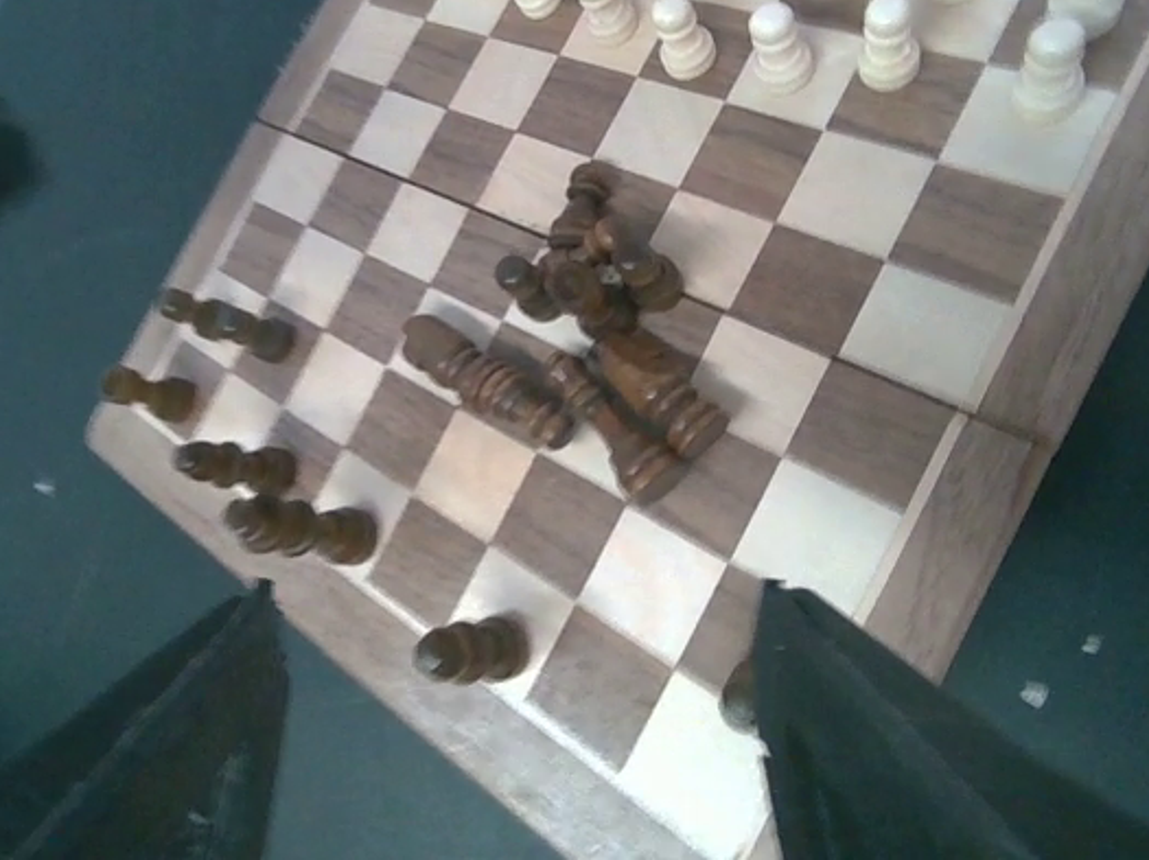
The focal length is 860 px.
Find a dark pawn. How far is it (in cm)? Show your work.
Position in the image: (462, 653)
Edge pixels: (467, 622), (473, 681)
Apparent size = √((473 − 467)² + (681 − 622)²) = 59 px
Real size ≈ 1.4 cm
Depth = focal length × real size ÷ apparent size = 860 × 1.4 ÷ 59 = 20.4 cm
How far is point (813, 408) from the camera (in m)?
0.216
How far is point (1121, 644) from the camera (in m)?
0.196
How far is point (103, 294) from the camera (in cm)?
38.7
